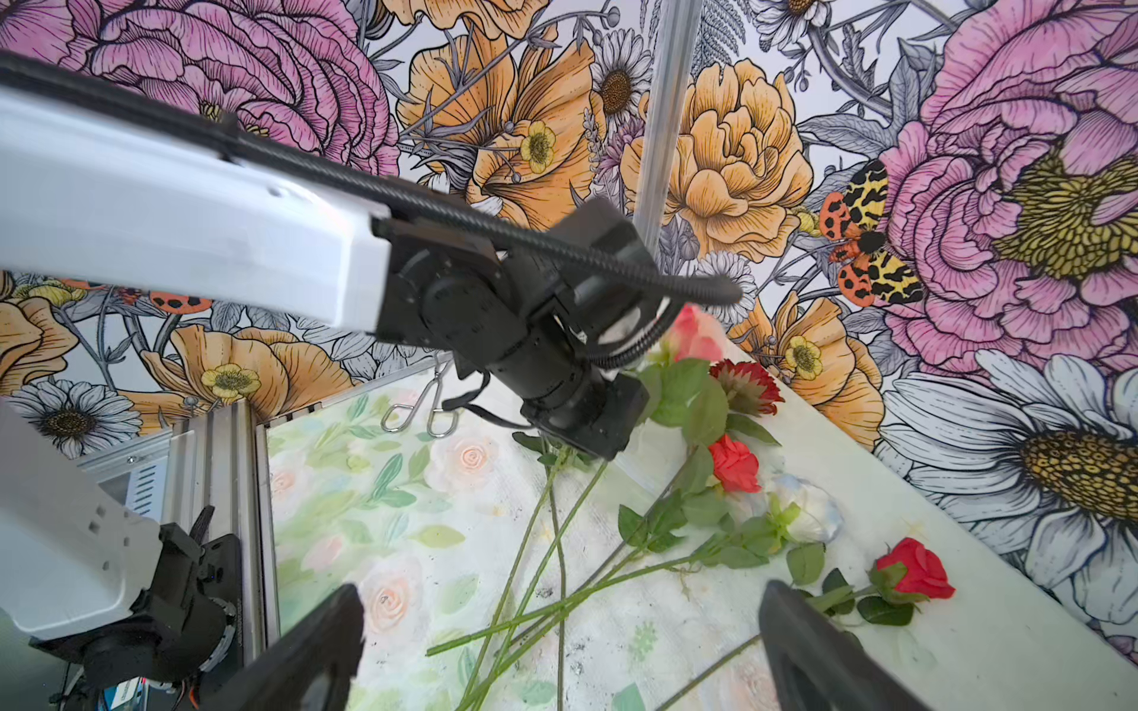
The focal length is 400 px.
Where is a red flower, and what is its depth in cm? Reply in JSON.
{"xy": [737, 465], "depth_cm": 46.4}
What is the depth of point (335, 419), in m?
0.546
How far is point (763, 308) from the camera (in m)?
0.615
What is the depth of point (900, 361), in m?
0.480
